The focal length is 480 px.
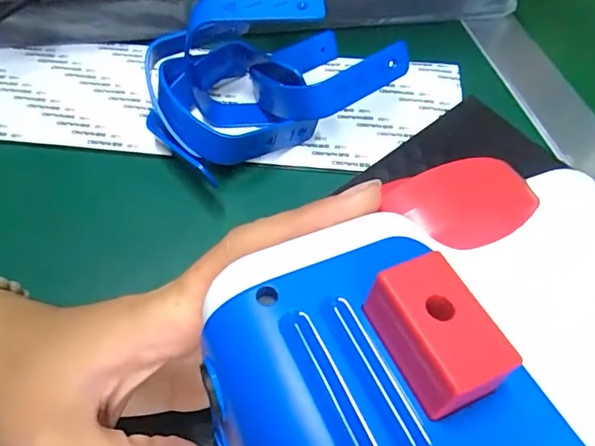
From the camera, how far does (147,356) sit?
0.14 meters

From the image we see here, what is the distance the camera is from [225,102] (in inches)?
12.17

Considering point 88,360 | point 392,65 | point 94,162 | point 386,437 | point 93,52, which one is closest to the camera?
point 386,437

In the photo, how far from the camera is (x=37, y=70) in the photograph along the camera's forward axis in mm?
320

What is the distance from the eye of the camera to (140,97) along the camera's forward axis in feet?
1.00

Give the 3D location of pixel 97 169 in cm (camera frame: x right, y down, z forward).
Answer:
(-12.7, -3.4, 29.8)

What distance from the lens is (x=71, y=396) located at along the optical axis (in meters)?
0.13

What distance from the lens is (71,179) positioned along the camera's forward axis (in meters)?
0.30

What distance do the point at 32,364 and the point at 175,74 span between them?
19.5 cm

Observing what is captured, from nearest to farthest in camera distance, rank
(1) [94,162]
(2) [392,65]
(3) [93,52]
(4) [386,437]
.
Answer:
(4) [386,437] < (2) [392,65] < (1) [94,162] < (3) [93,52]

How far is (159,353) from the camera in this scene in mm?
140

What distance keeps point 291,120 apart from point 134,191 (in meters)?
0.12

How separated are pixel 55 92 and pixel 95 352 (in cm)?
23.0

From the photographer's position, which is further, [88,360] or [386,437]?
[88,360]

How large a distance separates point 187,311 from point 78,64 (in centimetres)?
25.8

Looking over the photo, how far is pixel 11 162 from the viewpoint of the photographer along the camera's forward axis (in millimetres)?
299

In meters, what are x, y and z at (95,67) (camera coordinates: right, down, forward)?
(-0.139, -0.107, 0.322)

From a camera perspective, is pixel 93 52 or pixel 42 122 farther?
pixel 93 52

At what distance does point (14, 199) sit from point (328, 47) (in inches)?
9.25

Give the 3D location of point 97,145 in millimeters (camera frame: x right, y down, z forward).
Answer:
(-121, -47, 286)

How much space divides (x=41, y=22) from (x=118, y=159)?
0.391 ft

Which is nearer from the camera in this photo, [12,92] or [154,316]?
[154,316]

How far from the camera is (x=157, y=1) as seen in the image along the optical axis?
31.0 centimetres
